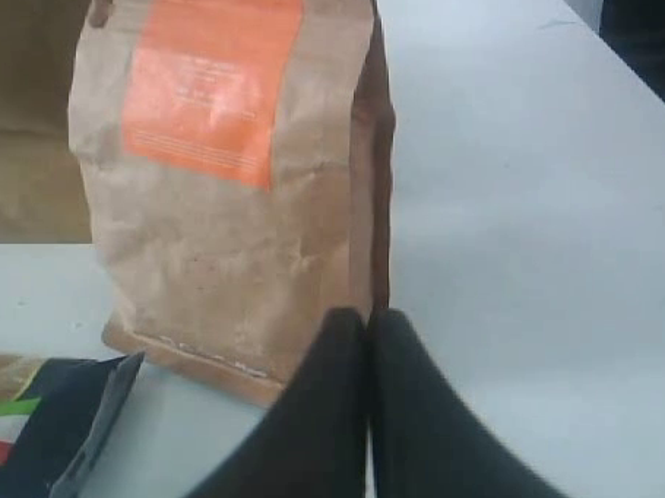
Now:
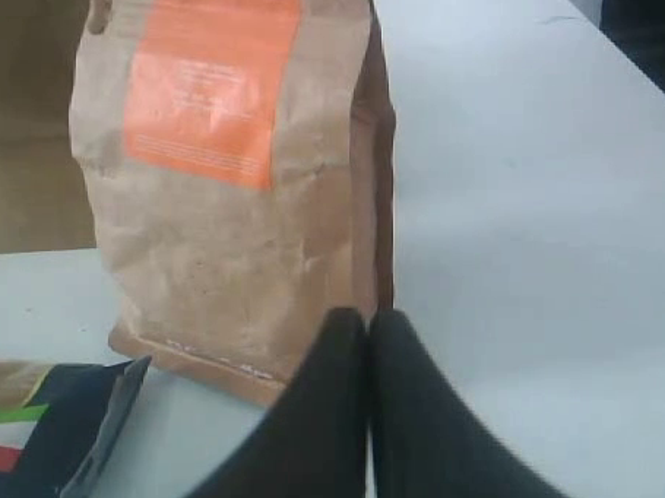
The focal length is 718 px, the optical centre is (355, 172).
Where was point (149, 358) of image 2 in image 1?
[143, 354]
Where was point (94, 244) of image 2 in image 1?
[89, 239]
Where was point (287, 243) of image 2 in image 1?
[284, 241]
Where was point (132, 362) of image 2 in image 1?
[125, 358]
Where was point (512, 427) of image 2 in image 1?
[505, 429]
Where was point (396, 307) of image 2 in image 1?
[393, 307]
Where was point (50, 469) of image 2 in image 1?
[41, 463]
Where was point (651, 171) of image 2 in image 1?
[647, 177]
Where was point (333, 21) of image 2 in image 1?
[336, 20]
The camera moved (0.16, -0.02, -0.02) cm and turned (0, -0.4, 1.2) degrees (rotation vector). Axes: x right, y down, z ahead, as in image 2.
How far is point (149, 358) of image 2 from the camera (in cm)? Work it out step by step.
In image 1: (143, 354)
Lens distortion: small
With the camera's turn undone = (143, 354) rotated by (0, 0.4, -1.2) degrees = (152, 358)
Parallax in x = 152 - 149 = 3 px, too small to triangulate
Estimated depth ~ 35.2 cm
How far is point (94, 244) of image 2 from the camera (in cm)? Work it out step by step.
In image 1: (89, 239)
Lens distortion: small
With the camera's turn undone = (89, 239) rotated by (0, 0.4, -1.2) degrees = (96, 244)
Parallax in x = 96 - 94 = 2 px, too small to triangulate
Estimated depth ~ 42.8 cm
